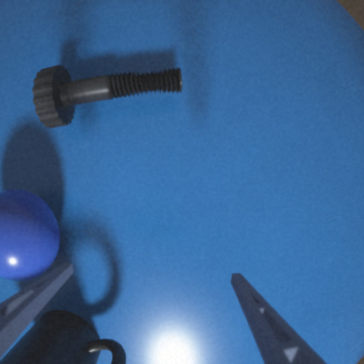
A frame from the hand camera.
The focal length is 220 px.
**Question:** how far left-right is the ball relative to the hand
Use centimetres.
**Answer:** It comes to 8.1 centimeters to the left.

**Question:** Break down the path from the hand to the bolt into its three gripper-frame parts. Use centimetres.
**Answer:** Move 4.6 centimeters to the left, 10.4 centimeters up and 5.2 centimeters forward.

**Question:** Guess how far the ball is from the lens. Use centimetres.
**Answer:** It's 10.6 centimeters away.

**Question:** What is the vertical displacement of the ball from the gripper axis in the gripper's own frame, in centimetres?
**Answer:** 1.1 centimeters up in the tool frame.

